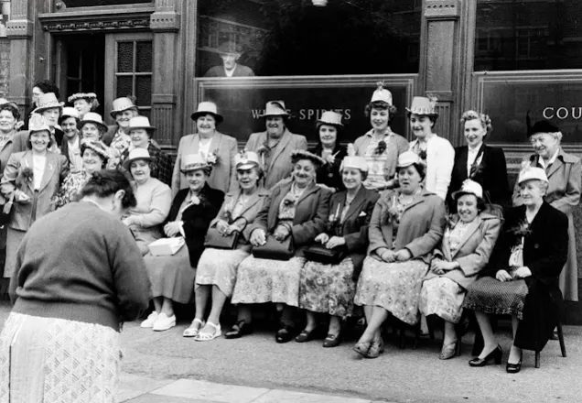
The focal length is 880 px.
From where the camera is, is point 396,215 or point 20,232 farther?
point 20,232

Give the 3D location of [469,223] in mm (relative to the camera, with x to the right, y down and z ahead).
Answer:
(1541, 185, 7578)

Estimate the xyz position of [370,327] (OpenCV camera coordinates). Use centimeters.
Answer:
(66, 105, 738)

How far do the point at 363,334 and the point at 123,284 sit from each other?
11.5ft

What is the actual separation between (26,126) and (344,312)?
559cm

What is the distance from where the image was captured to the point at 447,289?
721cm

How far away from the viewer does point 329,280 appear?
7.79 meters

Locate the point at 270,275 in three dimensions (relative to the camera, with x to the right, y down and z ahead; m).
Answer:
(-0.19, 0.67, 8.03)

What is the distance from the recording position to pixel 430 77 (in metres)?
9.23

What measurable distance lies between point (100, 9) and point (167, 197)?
349 cm

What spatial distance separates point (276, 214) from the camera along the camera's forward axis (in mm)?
8438

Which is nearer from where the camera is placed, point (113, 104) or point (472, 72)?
point (472, 72)

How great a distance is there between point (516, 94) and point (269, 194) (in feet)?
8.84

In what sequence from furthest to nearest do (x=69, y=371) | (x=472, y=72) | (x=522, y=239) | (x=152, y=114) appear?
(x=152, y=114) → (x=472, y=72) → (x=522, y=239) → (x=69, y=371)

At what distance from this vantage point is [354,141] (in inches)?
374

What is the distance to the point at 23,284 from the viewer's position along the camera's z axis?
4.28 meters

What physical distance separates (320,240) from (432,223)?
3.34 feet

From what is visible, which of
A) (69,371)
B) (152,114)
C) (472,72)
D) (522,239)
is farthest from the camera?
(152,114)

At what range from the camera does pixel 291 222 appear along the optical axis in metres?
8.37

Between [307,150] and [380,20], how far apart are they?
1.72 m

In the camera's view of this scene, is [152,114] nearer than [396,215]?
No

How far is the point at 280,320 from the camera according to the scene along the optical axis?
8.16 metres

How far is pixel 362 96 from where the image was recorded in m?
9.65
